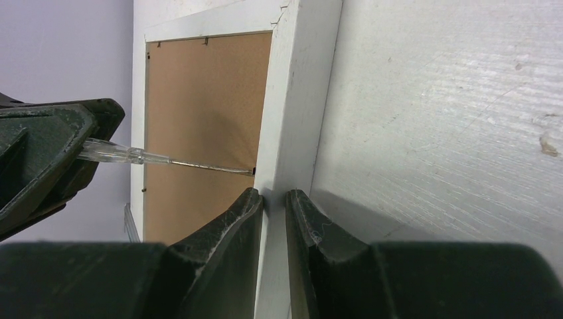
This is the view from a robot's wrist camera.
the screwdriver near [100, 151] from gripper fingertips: 101 millimeters
